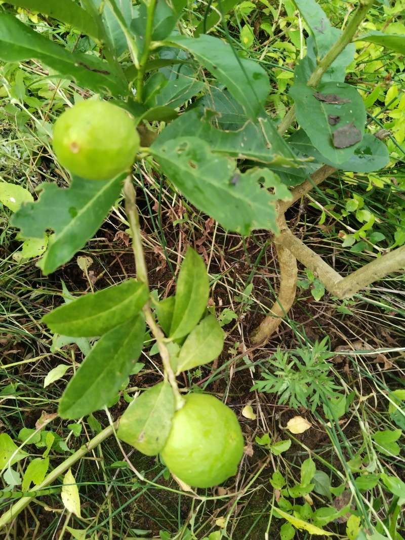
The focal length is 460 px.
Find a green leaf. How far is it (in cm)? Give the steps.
Position in the image: (226, 139)
Endpoints: (168, 126), (292, 155)
Apparent size = √((292 - 168)² + (155 - 126)²) = 127 px
Physical size ≈ 8.1 cm
Distance from the camera = focal length · physical size / apparent size = 460 · 8.1 / 127 = 29.3 cm
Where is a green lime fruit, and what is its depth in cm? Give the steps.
Position in the image: (204, 442)
Endpoints: (200, 486), (207, 396)
Apparent size = √((207 - 200)² + (486 - 396)²) = 90 px
Physical size ≈ 5.5 cm
Distance from the camera = focal length · physical size / apparent size = 460 · 5.5 / 90 = 28.1 cm
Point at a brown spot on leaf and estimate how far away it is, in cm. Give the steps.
Position in the image: (330, 98)
Endpoints: (312, 94), (349, 102)
Apparent size = √((349 - 312)² + (102 - 94)²) = 38 px
Physical size ≈ 2.9 cm
Distance from the camera = focal length · physical size / apparent size = 460 · 2.9 / 38 = 35.1 cm
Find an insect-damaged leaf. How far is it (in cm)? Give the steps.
Position in the image: (148, 419)
Endpoints: (135, 448), (167, 381)
Apparent size = √((167 - 135)² + (448 - 381)²) = 74 px
Physical size ≈ 4.5 cm
Distance from the camera = focal length · physical size / apparent size = 460 · 4.5 / 74 = 28.0 cm
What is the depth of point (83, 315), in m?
0.274
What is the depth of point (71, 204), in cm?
26.6
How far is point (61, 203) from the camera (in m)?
0.265
